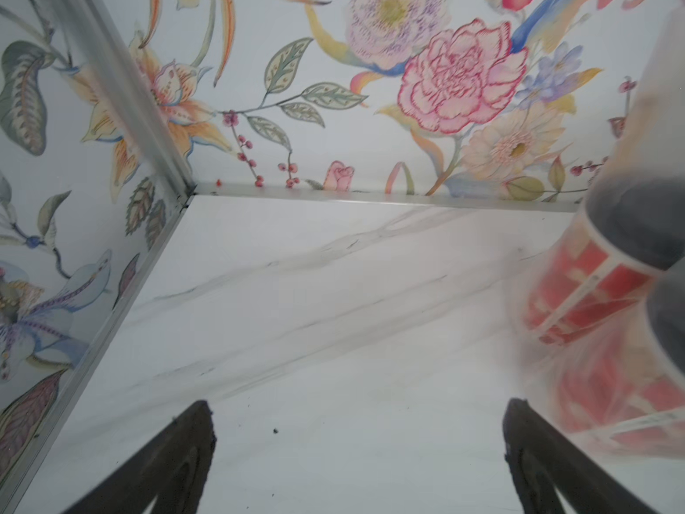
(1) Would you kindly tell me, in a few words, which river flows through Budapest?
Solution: The Danube River
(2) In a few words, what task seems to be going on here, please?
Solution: Possibly handling red-and-white containers
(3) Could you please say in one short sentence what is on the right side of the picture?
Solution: There are two blurry red-and-white patterned containers that look like cups, with dark insides or tops.
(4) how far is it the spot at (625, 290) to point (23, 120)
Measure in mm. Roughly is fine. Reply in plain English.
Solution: Around 585 mm.
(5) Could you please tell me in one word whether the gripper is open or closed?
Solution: Open
